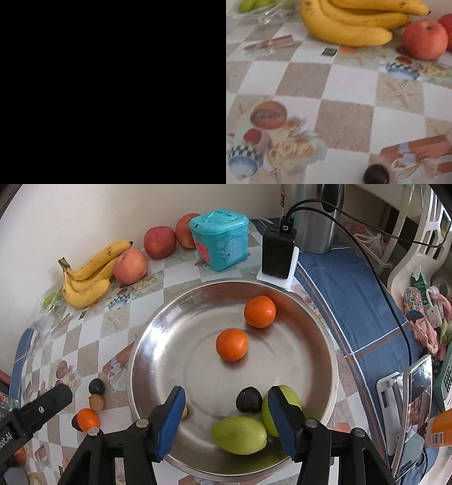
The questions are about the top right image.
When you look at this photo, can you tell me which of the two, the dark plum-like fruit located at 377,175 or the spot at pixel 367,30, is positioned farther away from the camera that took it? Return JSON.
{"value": "spot at pixel 367,30"}
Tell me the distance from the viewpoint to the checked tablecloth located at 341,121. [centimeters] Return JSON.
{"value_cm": 22.7}
